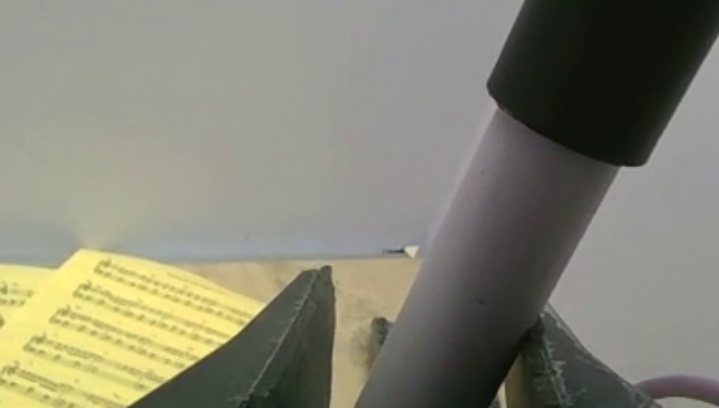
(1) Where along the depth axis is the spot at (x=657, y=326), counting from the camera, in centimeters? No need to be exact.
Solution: 78cm.
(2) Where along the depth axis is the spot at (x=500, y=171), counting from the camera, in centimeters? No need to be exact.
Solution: 10cm.
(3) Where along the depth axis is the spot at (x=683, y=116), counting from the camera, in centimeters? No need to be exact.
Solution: 75cm.
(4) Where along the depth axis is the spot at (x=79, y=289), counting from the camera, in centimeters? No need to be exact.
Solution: 68cm.
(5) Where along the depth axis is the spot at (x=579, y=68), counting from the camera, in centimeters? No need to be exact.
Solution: 9cm.
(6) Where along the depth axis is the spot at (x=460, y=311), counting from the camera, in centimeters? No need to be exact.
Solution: 11cm.
